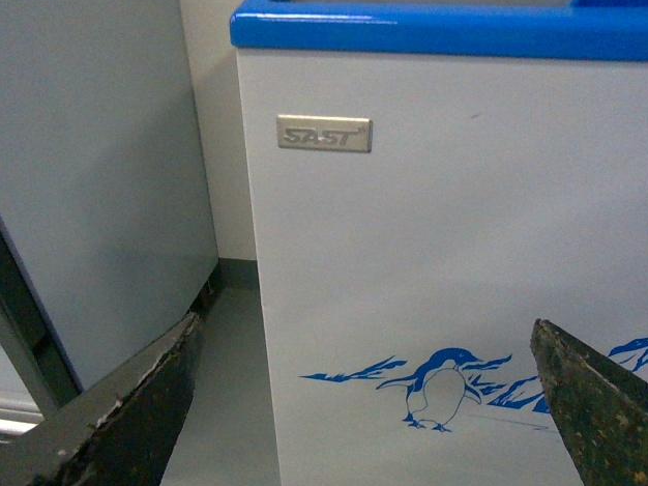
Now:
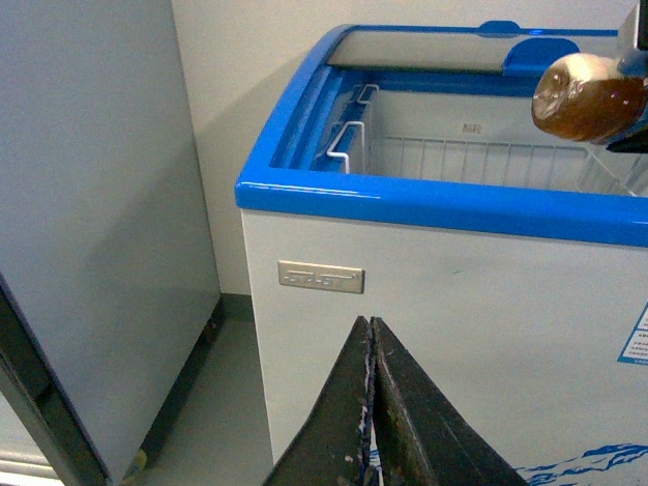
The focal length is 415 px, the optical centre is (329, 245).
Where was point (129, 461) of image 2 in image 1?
hidden
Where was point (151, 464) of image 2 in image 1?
hidden
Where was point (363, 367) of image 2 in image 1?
on the gripper
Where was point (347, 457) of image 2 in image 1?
on the gripper
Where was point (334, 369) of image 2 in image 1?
on the gripper
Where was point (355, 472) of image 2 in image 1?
on the gripper
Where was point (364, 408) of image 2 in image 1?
on the gripper
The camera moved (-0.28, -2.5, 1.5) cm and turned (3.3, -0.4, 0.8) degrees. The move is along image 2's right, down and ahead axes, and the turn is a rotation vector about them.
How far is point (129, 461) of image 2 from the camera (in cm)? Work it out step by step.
Same point in image 1: hidden, so can't triangulate
Depth ≈ 79.2 cm
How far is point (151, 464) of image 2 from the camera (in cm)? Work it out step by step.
Same point in image 1: hidden, so can't triangulate
Depth ≈ 86.5 cm
